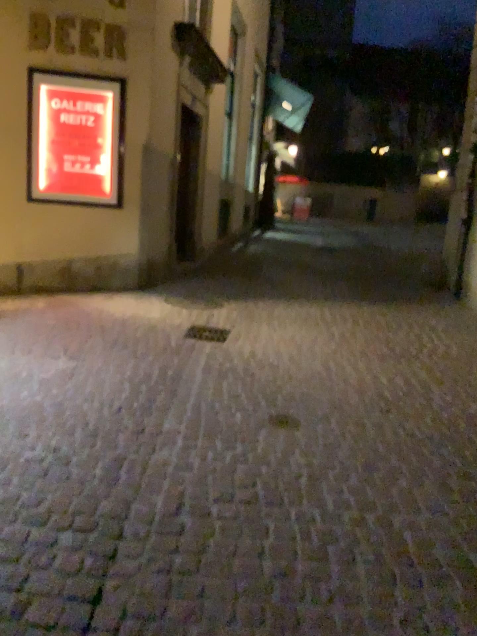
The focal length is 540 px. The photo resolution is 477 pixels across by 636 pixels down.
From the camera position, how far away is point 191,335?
4.78 m

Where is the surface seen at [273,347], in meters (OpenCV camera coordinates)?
(0.31, 0.32, 4.60)

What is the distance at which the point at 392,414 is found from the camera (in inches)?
130

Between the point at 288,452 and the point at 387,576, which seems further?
the point at 288,452

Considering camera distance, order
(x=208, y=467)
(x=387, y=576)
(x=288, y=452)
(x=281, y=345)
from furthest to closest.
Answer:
1. (x=281, y=345)
2. (x=288, y=452)
3. (x=208, y=467)
4. (x=387, y=576)

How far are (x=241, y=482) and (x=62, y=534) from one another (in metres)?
0.81

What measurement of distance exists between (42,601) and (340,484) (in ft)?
4.43

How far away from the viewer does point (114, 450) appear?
2.63 meters

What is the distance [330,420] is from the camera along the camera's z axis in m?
3.19

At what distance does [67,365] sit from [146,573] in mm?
2124

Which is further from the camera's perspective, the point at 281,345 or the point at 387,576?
the point at 281,345

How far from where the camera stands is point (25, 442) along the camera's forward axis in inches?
101

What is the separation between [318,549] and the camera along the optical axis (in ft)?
6.58

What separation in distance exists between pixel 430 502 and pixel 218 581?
1.07 metres

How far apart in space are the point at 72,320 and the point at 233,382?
186cm

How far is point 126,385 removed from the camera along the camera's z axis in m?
3.49

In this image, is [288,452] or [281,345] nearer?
[288,452]

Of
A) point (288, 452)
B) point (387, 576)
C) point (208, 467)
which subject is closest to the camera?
point (387, 576)

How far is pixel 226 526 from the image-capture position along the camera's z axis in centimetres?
211

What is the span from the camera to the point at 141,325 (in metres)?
4.92

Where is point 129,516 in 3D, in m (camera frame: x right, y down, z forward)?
(-0.43, 0.82, 2.13)

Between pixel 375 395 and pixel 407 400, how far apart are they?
21 cm

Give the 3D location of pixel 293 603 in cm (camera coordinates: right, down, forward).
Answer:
(18, 95, 174)
